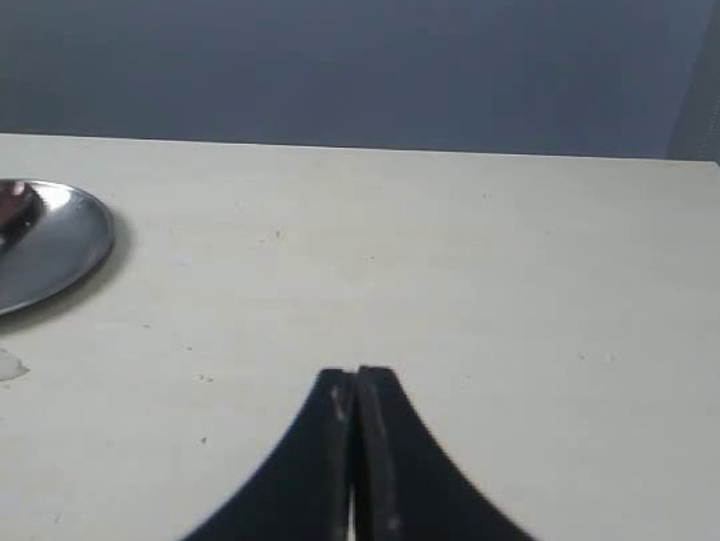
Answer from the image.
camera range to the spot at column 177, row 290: 19.1 in.
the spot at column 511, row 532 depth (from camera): 2.8 in.
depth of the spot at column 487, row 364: 17.0 in.
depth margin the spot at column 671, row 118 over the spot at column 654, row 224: 14.9 in.
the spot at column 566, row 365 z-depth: 17.1 in.
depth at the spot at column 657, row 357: 17.4 in.
